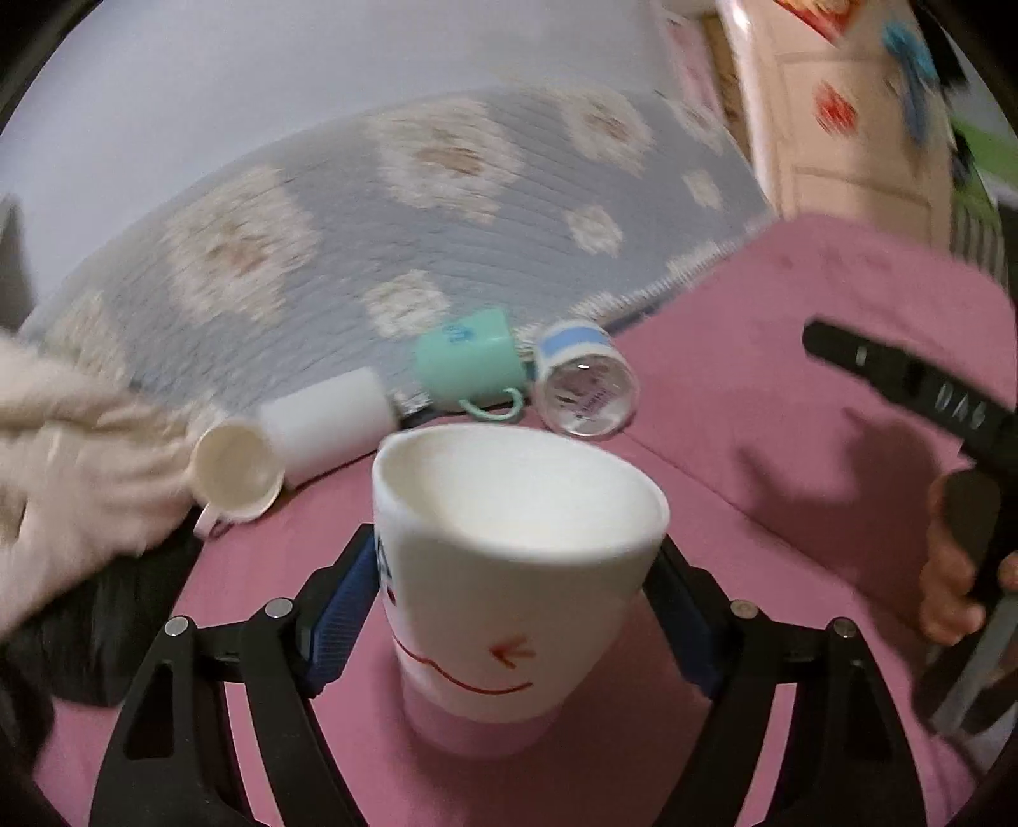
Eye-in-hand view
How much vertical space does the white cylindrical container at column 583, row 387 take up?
about 6.3 centimetres
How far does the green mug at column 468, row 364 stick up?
about 7.8 centimetres
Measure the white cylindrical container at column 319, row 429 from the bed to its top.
about 6.8 centimetres
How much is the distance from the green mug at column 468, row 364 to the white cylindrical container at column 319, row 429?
about 13.5 centimetres
